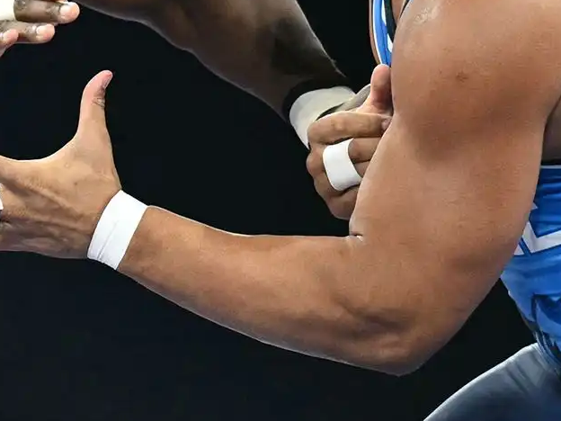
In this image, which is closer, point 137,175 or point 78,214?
point 78,214

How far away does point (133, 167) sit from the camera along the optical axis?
10.2 m

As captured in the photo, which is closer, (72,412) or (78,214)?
(78,214)

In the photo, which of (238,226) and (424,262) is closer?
(424,262)

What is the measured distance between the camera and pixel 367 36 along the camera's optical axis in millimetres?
9819

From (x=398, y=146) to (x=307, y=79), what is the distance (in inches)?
72.1

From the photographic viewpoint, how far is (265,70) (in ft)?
22.6

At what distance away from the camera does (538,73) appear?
4845 millimetres

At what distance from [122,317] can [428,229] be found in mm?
5561

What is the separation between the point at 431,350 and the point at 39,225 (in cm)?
57

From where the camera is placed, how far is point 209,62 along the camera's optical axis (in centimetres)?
701

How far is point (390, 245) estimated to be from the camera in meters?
5.00

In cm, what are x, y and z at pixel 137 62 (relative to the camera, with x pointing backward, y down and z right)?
(-1017, -41, -39)

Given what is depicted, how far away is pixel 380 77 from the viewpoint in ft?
18.3

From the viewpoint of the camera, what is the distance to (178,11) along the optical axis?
22.7ft

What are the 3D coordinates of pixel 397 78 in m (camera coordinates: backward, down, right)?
(-4.99, -0.18, 0.16)

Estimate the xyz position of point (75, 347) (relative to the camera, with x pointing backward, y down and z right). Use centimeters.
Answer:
(-1053, 39, -58)

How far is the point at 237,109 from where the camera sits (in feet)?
33.4

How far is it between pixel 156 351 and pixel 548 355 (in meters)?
4.52

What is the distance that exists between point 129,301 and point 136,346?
0.42 feet

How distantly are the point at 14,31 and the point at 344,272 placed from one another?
1.97 ft
